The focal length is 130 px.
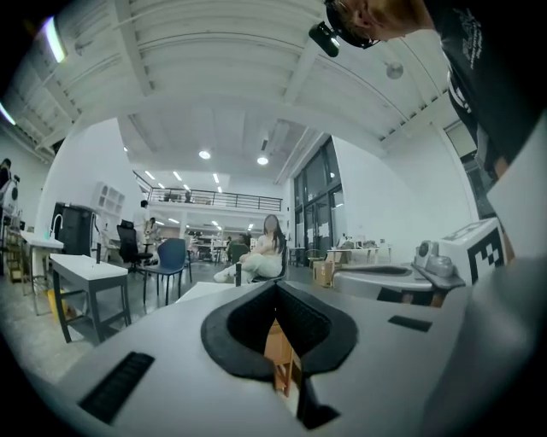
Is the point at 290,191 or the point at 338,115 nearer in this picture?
the point at 338,115

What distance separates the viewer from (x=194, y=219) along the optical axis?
588.5 cm

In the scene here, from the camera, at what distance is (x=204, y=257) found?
513.4 cm

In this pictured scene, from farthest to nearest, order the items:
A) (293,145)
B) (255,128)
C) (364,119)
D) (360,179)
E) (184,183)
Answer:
(184,183) > (293,145) > (255,128) > (360,179) > (364,119)

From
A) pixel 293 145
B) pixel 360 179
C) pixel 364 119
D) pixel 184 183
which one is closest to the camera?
pixel 364 119

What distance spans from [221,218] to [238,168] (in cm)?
282.3

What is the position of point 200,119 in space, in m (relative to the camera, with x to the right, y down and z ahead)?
(-2.896, -3.848, 3.970)

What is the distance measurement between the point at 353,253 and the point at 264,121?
5059 mm

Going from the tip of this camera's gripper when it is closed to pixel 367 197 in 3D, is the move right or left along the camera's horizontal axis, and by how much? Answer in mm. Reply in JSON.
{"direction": "right", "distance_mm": 1951}

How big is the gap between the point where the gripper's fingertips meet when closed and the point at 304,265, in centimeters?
533.2

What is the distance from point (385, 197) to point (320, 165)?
3.183 meters

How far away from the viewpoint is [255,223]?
21.774 feet

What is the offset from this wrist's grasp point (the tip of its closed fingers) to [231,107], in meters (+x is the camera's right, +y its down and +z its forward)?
(-0.528, -1.402, 1.141)

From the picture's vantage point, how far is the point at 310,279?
9.801 feet

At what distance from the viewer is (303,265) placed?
500.0 cm

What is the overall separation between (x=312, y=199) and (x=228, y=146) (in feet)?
14.843

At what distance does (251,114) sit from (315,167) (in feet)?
10.552

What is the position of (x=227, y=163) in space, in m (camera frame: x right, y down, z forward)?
(-2.459, -2.873, 6.397)

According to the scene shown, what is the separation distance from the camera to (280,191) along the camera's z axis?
722.1 centimetres

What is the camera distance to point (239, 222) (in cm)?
645.4

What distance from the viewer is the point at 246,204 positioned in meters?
6.486

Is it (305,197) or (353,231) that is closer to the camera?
(353,231)

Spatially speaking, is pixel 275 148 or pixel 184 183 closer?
pixel 275 148

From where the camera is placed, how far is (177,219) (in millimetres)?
5504

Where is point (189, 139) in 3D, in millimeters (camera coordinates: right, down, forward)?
(-3880, -3570, 4776)

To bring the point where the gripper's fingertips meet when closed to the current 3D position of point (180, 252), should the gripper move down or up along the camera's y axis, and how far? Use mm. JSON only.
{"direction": "down", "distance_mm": 424}

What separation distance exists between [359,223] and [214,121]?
598.7cm
